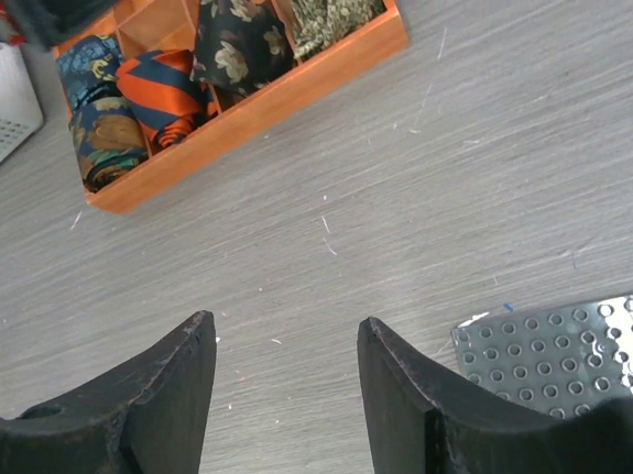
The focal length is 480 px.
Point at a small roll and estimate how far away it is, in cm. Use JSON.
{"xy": [110, 149], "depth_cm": 44.9}
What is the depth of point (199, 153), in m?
0.468
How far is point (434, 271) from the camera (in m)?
0.384
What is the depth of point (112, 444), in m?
0.066
